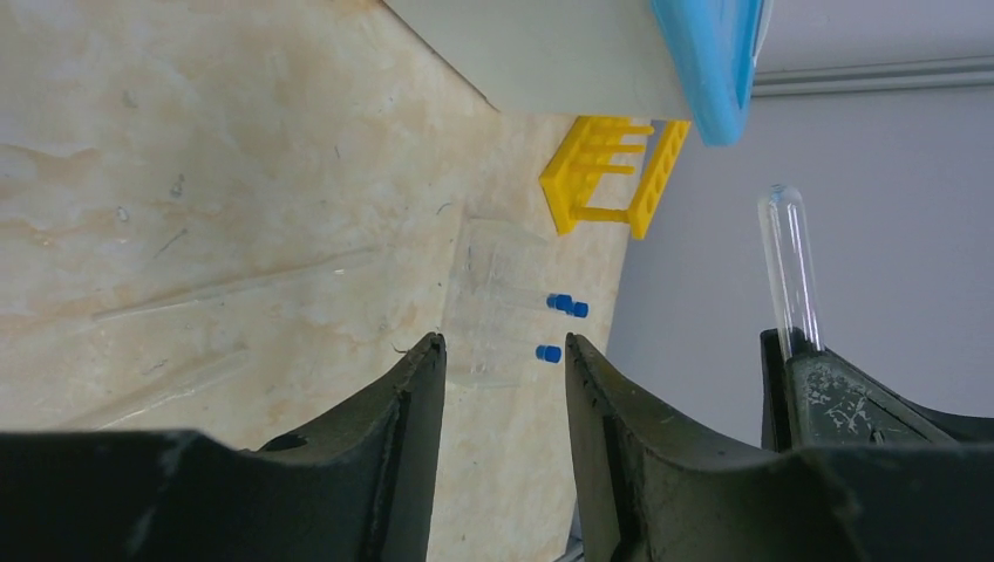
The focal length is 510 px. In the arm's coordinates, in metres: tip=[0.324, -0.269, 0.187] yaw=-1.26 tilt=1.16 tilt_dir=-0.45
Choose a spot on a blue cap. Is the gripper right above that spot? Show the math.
Blue cap: at (546, 351)
Going straight down, the gripper lands at: (200, 294)
Error right in the image: about 0.207 m
Error up in the image: about -0.066 m
Image right, in the arm's axes = (cos(yaw), sin(yaw)) = (cos(-1.26), sin(-1.26)) = (0.306, -0.952)
Image up, in the arm's axes = (-sin(yaw), cos(yaw)) = (0.952, 0.306)
Move = error right * image right + error up * image up = 0.207 * (0.306, -0.952) + (-0.066) * (0.952, 0.306) = (0.001, -0.217) m
Target = tip + move = (0.324, -0.269) + (0.001, -0.217) = (0.325, -0.486) m
Length of the move = sqrt(0.001^2 + (-0.217)^2) = 0.217 m
Lined up (within 0.02 m)? 0.217 >= 0.02, so no
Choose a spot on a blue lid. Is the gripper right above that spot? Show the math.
Blue lid: at (713, 34)
Going straight down, the gripper lands at: (200, 294)
Error right in the image: about 0.149 m
Error up in the image: about 0.125 m
Image right, in the arm's axes = (cos(yaw), sin(yaw)) = (cos(-1.26), sin(-1.26)) = (0.306, -0.952)
Image up, in the arm's axes = (-sin(yaw), cos(yaw)) = (0.952, 0.306)
Move = error right * image right + error up * image up = 0.149 * (0.306, -0.952) + 0.125 * (0.952, 0.306) = (0.165, -0.104) m
Target = tip + move = (0.324, -0.269) + (0.165, -0.104) = (0.489, -0.373) m
Length of the move = sqrt(0.165^2 + (-0.104)^2) = 0.195 m
Lined up (within 0.02 m)? 0.195 >= 0.02, so no
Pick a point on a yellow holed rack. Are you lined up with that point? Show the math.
Yellow holed rack: at (591, 145)
Going straight down, the gripper lands at: (200, 294)
Error right in the image: about 0.391 m
Error up in the image: about 0.106 m
Image right, in the arm's axes = (cos(yaw), sin(yaw)) = (cos(-1.26), sin(-1.26)) = (0.306, -0.952)
Image up, in the arm's axes = (-sin(yaw), cos(yaw)) = (0.952, 0.306)
Move = error right * image right + error up * image up = 0.391 * (0.306, -0.952) + 0.106 * (0.952, 0.306) = (0.221, -0.340) m
Target = tip + move = (0.324, -0.269) + (0.221, -0.340) = (0.545, -0.609) m
Length of the move = sqrt(0.221^2 + (-0.340)^2) = 0.406 m
Lined up (within 0.02 m)? 0.406 >= 0.02, so no
